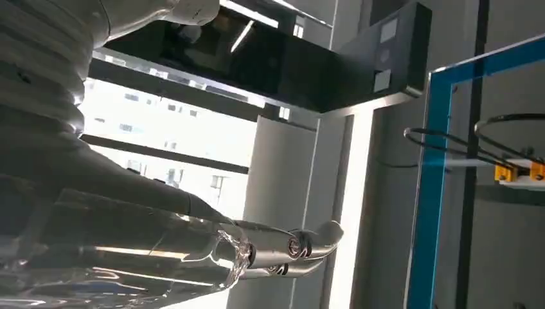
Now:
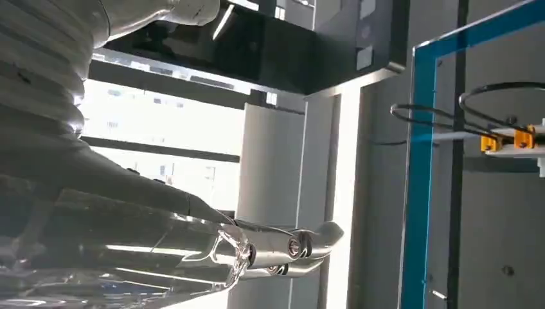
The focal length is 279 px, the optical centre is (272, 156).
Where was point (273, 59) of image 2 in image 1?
[290, 76]
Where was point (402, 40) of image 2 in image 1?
[421, 67]
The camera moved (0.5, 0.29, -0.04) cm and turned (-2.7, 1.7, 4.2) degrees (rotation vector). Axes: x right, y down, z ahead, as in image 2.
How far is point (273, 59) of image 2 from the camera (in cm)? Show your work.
Match in image 1: (290, 76)
Lens distortion: small
Corrected for the turn = (290, 76) rotated by (2.7, -1.7, -4.2) degrees = (275, 61)
Disparity in x = 275 − 273 = 2 px, too small to triangulate
Depth by eye ≈ 53.7 cm
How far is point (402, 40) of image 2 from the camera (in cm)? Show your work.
Match in image 1: (421, 67)
Lens distortion: small
Corrected for the turn = (421, 67) rotated by (2.7, -1.7, -4.2) degrees = (406, 43)
Disparity in x = 406 − 402 = 4 px, too small to triangulate
Depth by eye ≈ 38.0 cm
